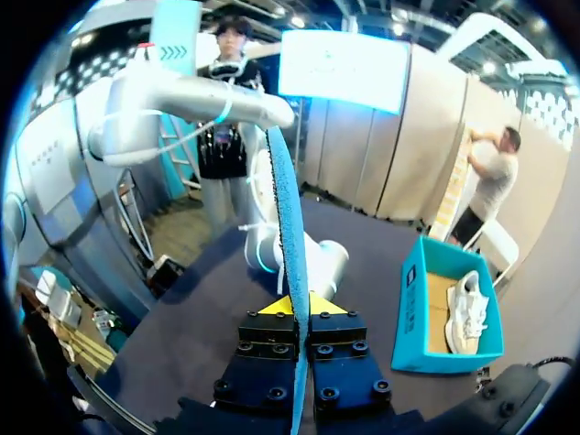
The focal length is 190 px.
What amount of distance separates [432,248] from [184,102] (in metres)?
0.754

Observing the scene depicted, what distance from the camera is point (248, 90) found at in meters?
0.402

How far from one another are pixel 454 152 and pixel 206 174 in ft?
7.077

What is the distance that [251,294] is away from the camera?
49.1 cm

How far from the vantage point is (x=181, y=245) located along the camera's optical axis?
5.359 ft

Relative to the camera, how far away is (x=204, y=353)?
0.339 metres

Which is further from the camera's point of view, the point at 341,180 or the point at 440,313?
the point at 341,180

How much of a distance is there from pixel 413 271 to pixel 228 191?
3.313 ft

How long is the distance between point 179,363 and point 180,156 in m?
2.167

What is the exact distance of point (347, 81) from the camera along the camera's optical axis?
1210 millimetres

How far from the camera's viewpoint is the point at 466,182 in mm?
1345

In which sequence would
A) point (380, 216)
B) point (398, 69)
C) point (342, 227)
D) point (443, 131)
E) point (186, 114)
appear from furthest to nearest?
point (380, 216) > point (443, 131) > point (398, 69) > point (342, 227) > point (186, 114)

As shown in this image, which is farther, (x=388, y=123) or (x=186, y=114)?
(x=388, y=123)

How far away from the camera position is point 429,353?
0.220 meters

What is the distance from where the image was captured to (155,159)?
178.3cm

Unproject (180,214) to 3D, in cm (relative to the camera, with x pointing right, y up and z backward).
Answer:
(-128.7, 3.9, -201.8)

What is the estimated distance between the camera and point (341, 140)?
1803mm

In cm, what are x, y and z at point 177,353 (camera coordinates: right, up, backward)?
(-28.4, -32.8, -32.3)

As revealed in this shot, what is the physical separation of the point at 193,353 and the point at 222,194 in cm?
88.2

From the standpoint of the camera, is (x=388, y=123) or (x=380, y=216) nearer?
(x=388, y=123)

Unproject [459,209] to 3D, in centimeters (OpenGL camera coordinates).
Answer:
(186.5, 10.8, -152.5)

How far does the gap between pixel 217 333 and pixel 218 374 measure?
0.107 metres

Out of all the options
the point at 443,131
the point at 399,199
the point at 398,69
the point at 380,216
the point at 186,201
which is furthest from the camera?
the point at 186,201
